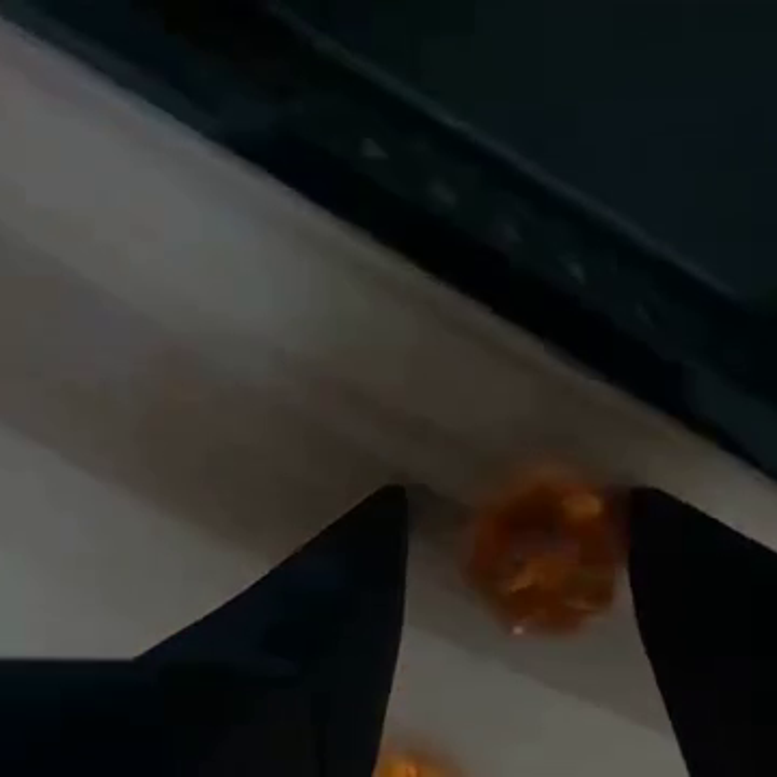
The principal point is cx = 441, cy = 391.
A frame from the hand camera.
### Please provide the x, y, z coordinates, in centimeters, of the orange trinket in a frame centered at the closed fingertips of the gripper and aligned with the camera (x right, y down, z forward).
(0.5, 0.6, -0.4)

